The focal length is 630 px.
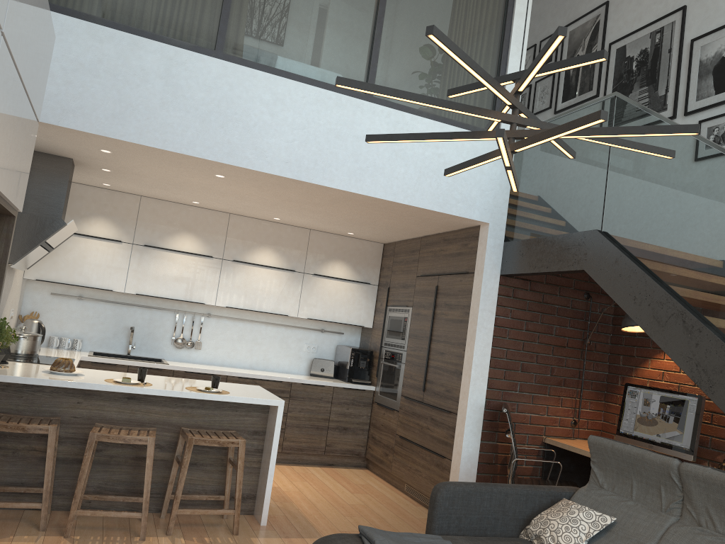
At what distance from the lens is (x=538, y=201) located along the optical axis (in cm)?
484

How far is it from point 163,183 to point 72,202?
1.13 m

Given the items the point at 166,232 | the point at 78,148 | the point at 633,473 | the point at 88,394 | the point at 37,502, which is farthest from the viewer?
the point at 166,232

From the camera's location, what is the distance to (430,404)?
17.9 feet

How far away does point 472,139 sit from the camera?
212 centimetres

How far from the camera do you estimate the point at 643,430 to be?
4.78m

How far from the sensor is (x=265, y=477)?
14.3ft

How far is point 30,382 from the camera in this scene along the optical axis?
12.4 ft

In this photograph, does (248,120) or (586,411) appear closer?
(248,120)

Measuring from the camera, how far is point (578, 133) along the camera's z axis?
195cm

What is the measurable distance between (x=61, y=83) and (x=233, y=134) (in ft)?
3.58

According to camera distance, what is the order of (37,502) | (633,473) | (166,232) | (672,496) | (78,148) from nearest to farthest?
(672,496), (633,473), (37,502), (78,148), (166,232)

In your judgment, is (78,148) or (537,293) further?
(537,293)

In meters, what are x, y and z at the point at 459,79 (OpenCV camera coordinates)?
(0.78, -1.55, 5.06)

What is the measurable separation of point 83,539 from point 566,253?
3530mm

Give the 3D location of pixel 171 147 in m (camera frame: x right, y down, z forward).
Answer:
(-1.26, -0.82, 4.15)

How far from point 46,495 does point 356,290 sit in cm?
380

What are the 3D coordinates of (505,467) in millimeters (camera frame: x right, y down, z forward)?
(1148, 1568, 5029)

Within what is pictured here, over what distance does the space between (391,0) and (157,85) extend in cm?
194

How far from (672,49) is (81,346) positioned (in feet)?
19.5

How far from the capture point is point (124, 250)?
5.97 metres

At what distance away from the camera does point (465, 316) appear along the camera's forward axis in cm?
516

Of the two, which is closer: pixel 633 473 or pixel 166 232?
pixel 633 473
